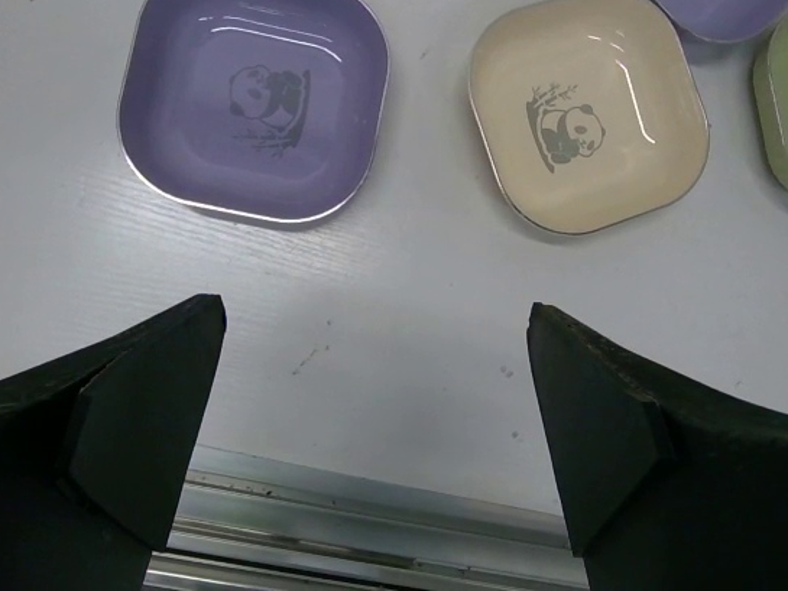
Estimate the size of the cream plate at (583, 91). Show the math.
True span ≈ 14.7 cm
Edges: (552, 1), (625, 219)
Span in pixels = sqrt((625 - 552)^2 + (219 - 1)^2) = 230 px
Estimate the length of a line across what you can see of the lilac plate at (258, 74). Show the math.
True span ≈ 14.3 cm
Edges: (129, 66), (379, 118)
Span in pixels = sqrt((379 - 129)^2 + (118 - 66)^2) = 255 px
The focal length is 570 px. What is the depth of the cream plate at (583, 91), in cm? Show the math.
Depth = focal length * true span / span in pixels = 570 * 14.7 / 230 = 36.4 cm
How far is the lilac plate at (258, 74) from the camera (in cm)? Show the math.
Depth = focal length * true span / span in pixels = 570 * 14.3 / 255 = 32.0 cm
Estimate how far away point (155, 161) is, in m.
0.33
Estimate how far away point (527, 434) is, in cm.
36.1
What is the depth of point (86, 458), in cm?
8.5
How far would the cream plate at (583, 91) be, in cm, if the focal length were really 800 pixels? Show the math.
Depth = focal length * true span / span in pixels = 800 * 14.7 / 230 = 51.1 cm
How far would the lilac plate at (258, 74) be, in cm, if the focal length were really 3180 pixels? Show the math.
Depth = focal length * true span / span in pixels = 3180 * 14.3 / 255 = 178.3 cm
